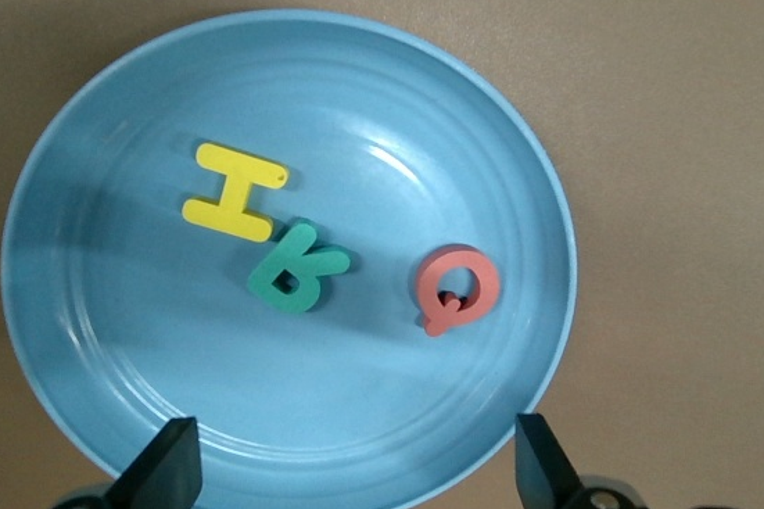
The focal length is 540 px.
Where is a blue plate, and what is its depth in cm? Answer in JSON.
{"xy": [405, 99], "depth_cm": 18.4}
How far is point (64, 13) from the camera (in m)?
0.174
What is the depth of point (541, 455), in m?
0.124
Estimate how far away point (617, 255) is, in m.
0.224
